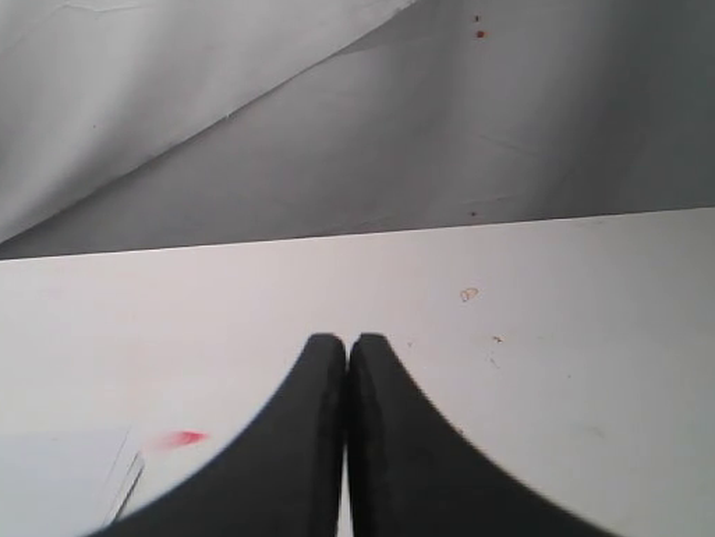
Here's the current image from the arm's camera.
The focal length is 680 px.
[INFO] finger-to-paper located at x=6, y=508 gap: 36.0 cm.
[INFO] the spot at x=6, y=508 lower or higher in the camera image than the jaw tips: Lower.
